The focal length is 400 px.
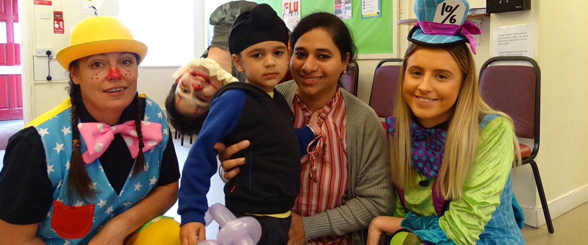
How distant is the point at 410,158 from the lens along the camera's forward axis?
139 cm

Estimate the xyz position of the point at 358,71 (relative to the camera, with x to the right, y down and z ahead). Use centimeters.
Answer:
(58, -46, 361)

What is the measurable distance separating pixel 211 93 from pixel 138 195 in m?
0.45

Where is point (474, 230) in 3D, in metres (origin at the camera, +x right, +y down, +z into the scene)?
(0.54, 0.33, 1.21)

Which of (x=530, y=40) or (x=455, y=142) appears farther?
(x=530, y=40)

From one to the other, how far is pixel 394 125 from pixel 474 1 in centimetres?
193

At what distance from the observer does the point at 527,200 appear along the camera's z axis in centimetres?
271

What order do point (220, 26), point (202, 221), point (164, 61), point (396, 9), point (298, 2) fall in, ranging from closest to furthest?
1. point (202, 221)
2. point (220, 26)
3. point (396, 9)
4. point (298, 2)
5. point (164, 61)

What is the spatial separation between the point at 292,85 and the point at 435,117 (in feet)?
1.91

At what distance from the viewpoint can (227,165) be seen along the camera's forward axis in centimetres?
130

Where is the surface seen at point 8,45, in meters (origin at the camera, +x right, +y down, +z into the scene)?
(-5.41, -1.46, 7.62)

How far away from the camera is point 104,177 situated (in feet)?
4.25

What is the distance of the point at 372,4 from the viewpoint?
11.9 ft

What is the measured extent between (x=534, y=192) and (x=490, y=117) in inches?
68.4

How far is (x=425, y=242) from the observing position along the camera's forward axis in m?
1.22

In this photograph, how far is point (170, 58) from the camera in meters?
6.59

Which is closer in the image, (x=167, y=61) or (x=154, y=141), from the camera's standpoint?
(x=154, y=141)

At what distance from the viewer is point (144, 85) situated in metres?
6.07

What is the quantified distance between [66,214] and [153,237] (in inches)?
11.5

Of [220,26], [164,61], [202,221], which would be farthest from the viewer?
[164,61]

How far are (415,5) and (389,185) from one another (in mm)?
651

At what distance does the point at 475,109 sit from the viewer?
51.4 inches

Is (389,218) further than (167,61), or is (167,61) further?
(167,61)
